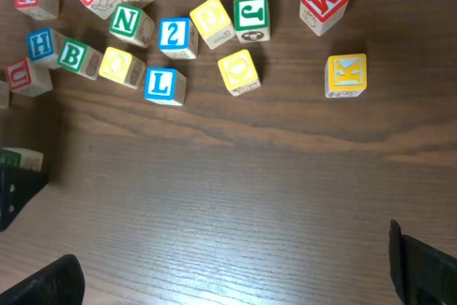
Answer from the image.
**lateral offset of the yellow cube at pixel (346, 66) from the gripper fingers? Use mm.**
right 99 millimetres

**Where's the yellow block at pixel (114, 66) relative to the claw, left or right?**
left

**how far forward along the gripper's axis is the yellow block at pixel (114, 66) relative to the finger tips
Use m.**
0.236 metres

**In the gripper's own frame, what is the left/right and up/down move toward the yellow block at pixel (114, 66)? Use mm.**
left 111 millimetres, then up 31 millimetres

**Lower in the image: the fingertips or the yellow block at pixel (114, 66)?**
the fingertips

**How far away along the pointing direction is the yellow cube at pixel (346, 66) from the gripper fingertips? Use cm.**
19.1 centimetres

